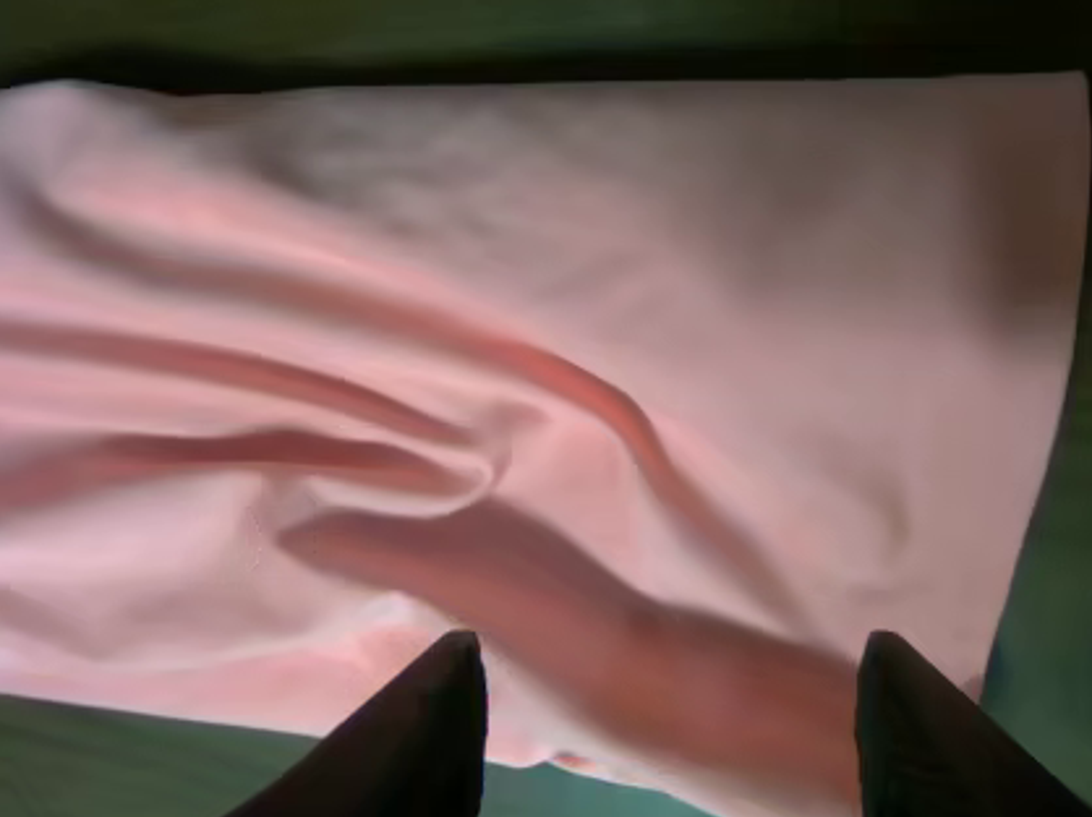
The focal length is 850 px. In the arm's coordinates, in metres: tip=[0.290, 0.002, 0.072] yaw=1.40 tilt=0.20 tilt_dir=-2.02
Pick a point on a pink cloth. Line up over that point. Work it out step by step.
Pink cloth: at (670, 311)
Spot straight below the gripper: (744, 438)
Gap right in the image: about -0.013 m
Gap up in the image: about 0.024 m
Image right, in the arm's axes = (cos(yaw), sin(yaw)) = (cos(1.40), sin(1.40)) = (0.170, 0.985)
Image up, in the arm's axes = (-sin(yaw), cos(yaw)) = (-0.985, 0.170)
Move = gap right * image right + gap up * image up = -0.013 * (0.170, 0.985) + 0.024 * (-0.985, 0.170) = (-0.026, -0.009) m
Target = tip + move = (0.290, 0.002) + (-0.026, -0.009) = (0.264, -0.007) m
Distance to move = sqrt((-0.026)^2 + (-0.009)^2) = 0.028 m
Lined up before the move (within 0.02 m)? 0.028 >= 0.02, so no
